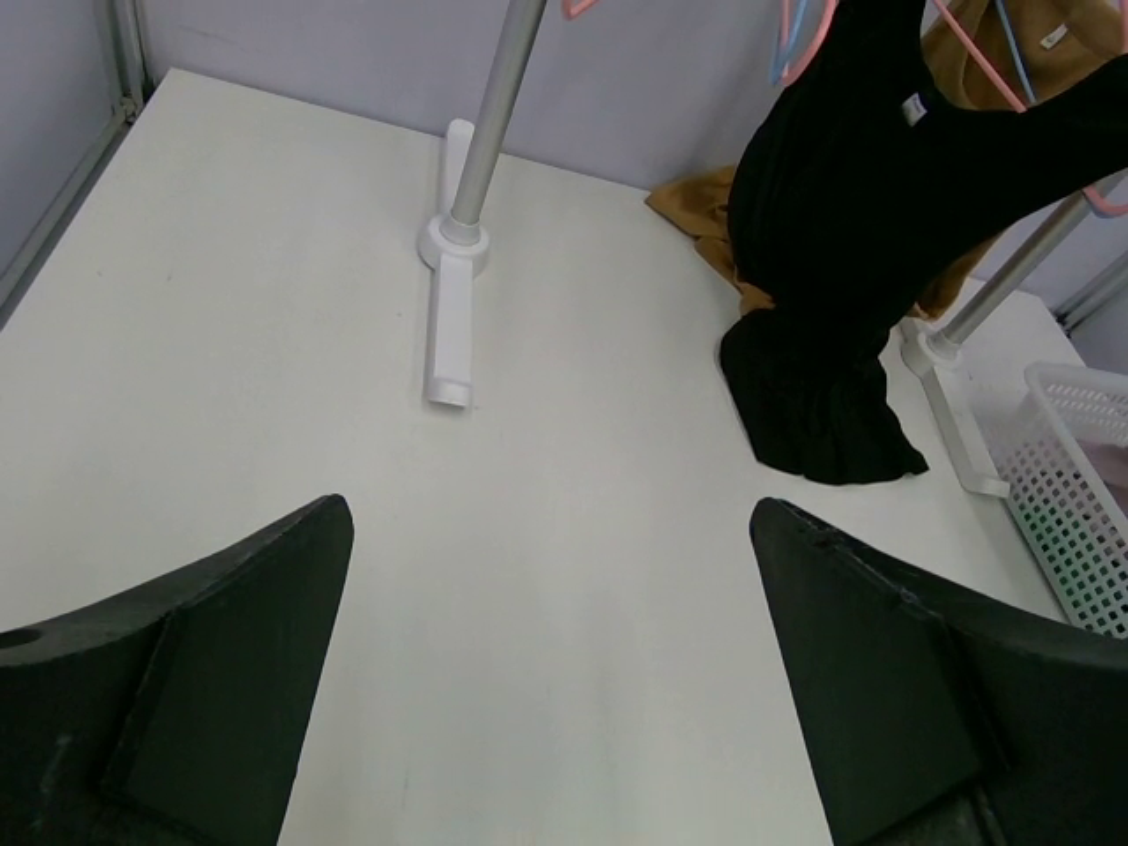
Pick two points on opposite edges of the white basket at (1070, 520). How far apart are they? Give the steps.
True span ≈ 21.3 cm
Opposite edges: (1060, 365), (1060, 600)
Apparent span = 600 - 365 = 235 px
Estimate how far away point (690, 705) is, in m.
0.437
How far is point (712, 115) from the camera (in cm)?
73.1
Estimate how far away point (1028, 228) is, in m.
0.872
